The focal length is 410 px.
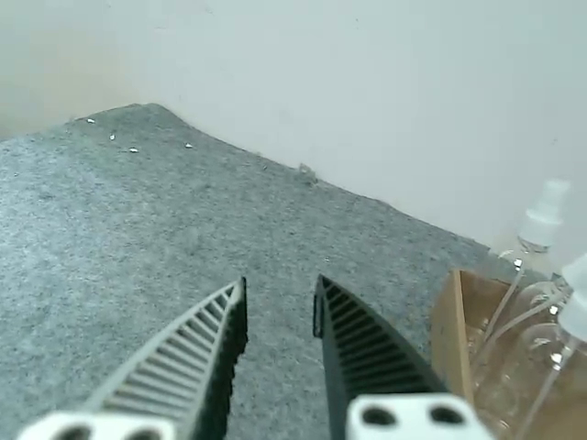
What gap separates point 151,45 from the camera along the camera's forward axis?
1.733 feet

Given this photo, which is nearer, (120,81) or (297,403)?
(297,403)

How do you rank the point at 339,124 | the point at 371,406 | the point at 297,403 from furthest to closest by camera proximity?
the point at 339,124
the point at 297,403
the point at 371,406

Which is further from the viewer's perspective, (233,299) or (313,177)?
(313,177)

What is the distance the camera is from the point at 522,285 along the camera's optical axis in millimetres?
254

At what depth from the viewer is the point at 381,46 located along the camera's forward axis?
1.346 feet

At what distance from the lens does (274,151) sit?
0.508 meters

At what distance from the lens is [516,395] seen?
0.253 m

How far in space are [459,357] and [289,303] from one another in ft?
0.373

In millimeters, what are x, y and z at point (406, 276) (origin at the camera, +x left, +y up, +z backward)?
(-94, -44, -339)

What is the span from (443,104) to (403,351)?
364mm

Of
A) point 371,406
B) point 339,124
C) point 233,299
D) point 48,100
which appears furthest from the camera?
point 48,100

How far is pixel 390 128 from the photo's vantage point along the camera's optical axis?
0.442 m

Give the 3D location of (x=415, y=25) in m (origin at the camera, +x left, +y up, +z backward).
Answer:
(-0.116, 0.184, -0.389)

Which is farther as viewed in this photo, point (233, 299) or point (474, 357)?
point (474, 357)

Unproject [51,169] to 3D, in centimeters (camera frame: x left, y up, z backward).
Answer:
(20.9, 4.6, -36.2)

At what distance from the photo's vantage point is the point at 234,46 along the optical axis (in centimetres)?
48.1

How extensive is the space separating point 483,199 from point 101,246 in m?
0.359

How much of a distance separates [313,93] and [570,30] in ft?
0.789

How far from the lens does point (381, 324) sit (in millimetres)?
109

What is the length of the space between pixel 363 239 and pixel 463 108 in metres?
0.165

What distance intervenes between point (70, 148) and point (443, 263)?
14.09 inches

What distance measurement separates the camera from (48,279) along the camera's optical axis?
0.272 meters
